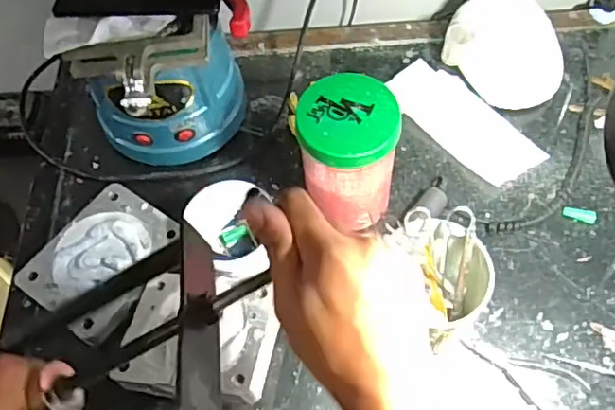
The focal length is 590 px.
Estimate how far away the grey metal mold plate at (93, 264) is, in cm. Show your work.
Opposite edges: (140, 197), (49, 310)
True size ≈ 15.1 cm
Size in pixels = √((140 - 49)² + (310 - 197)²) = 145 px
Distance from the camera = focal length · true size / size in pixels = 590 · 15.1 / 145 = 61.4 cm
